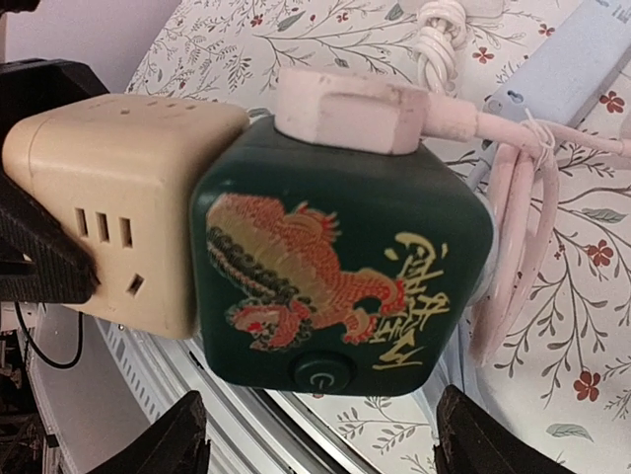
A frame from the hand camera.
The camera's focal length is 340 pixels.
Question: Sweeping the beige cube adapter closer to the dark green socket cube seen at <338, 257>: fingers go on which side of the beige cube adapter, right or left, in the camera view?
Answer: left

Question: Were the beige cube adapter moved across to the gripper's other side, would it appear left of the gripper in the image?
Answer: no

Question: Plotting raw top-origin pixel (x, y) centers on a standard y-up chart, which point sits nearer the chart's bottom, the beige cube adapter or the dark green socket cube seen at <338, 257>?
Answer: the beige cube adapter

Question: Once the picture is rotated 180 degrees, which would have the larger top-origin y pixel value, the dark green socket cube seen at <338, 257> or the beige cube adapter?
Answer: the beige cube adapter

